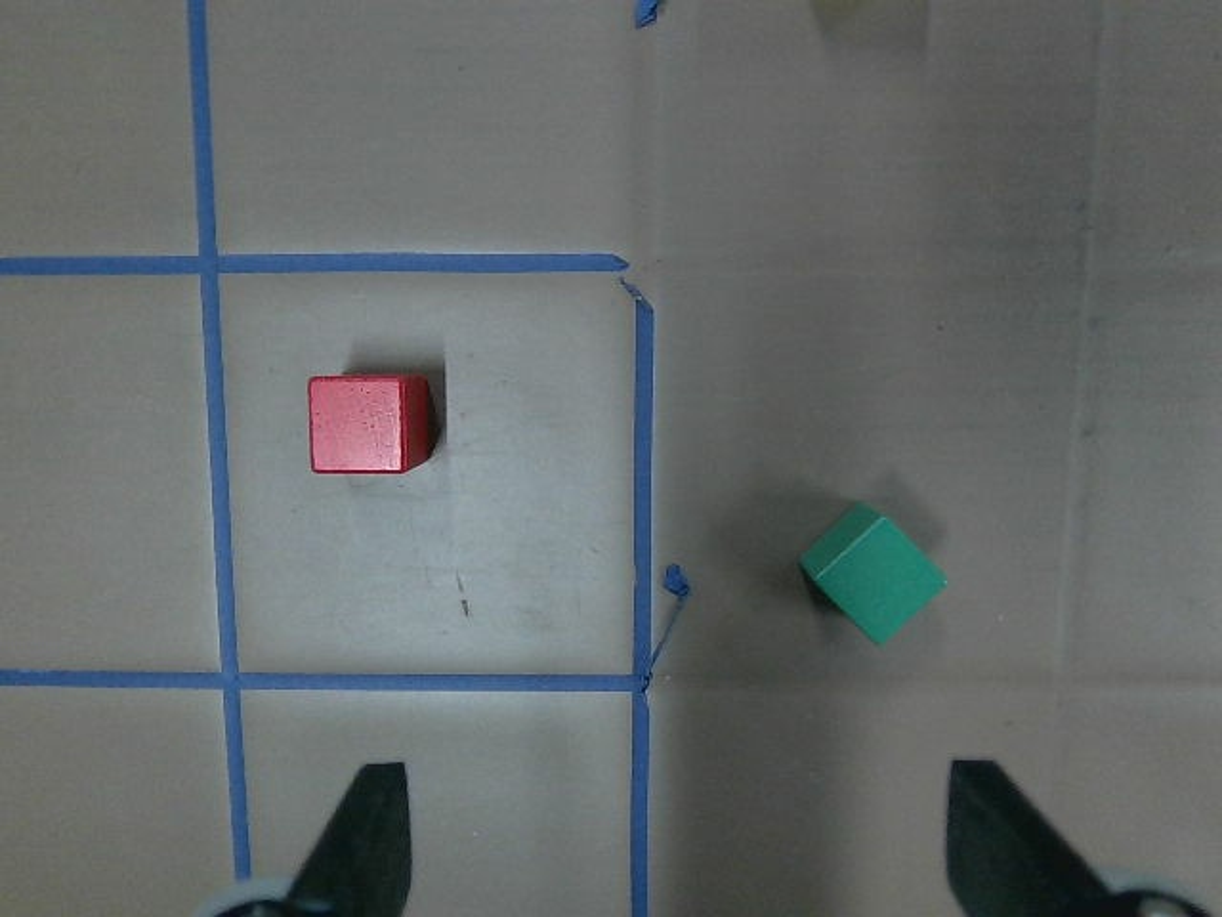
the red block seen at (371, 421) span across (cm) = 4.8
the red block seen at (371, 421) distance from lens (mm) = 444
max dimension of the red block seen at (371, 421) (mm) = 67
